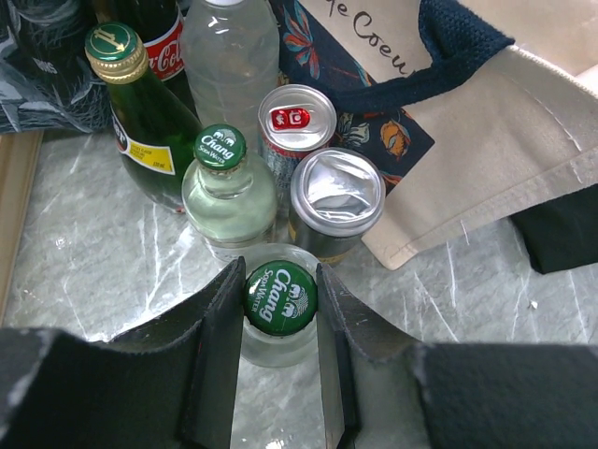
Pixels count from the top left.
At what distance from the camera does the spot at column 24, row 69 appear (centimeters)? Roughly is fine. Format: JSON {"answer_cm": 27}
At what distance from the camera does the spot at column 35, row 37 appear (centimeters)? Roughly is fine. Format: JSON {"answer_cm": 23}
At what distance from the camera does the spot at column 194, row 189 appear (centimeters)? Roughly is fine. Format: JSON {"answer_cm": 22}
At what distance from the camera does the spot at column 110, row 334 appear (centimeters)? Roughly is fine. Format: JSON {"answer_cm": 31}
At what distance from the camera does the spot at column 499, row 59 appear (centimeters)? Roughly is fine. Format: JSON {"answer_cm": 13}
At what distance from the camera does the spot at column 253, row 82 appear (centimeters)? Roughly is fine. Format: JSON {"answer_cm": 24}
